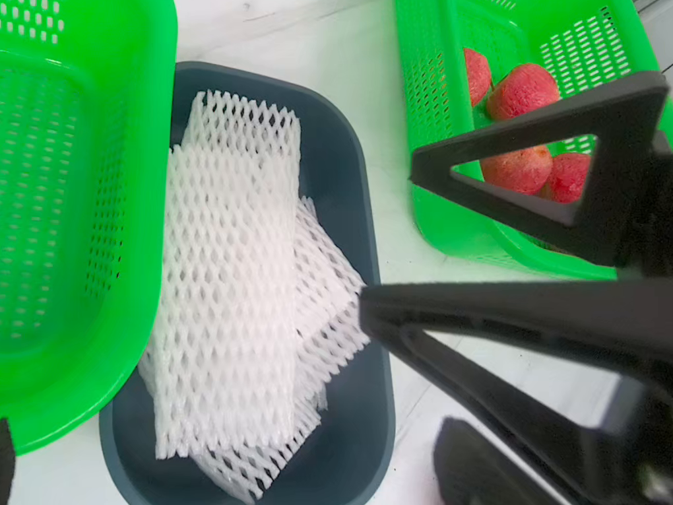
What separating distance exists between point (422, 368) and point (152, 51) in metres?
0.196

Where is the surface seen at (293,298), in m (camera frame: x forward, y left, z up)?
(0.247, 0.025, -0.023)

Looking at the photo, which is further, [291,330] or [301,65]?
[301,65]

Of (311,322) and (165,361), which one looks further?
(311,322)

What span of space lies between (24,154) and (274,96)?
0.170 meters

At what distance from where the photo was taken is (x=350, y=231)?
311 mm

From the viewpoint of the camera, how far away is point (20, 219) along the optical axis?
23.7 cm

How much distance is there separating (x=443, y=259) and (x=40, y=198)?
1.077 feet

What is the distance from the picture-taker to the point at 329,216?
324 mm

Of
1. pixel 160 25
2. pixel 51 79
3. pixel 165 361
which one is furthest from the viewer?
pixel 51 79

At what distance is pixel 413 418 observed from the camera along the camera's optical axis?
366 mm

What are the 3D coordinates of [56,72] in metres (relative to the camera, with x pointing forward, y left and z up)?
(0.268, 0.197, 0.118)

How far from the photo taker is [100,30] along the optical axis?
0.835ft

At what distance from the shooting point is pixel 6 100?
0.245 metres

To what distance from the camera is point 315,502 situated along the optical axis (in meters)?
0.248

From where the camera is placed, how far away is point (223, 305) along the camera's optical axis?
219 mm

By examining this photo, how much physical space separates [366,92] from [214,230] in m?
0.257

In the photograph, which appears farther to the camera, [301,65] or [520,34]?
[520,34]

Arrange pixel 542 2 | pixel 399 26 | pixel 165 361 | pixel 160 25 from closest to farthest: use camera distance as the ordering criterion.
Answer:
pixel 165 361 < pixel 160 25 < pixel 399 26 < pixel 542 2

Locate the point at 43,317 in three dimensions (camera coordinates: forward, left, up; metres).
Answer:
(0.234, 0.172, -0.037)

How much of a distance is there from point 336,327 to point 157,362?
0.347 feet

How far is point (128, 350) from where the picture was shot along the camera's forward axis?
177 mm

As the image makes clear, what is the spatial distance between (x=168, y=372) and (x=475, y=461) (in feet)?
0.477
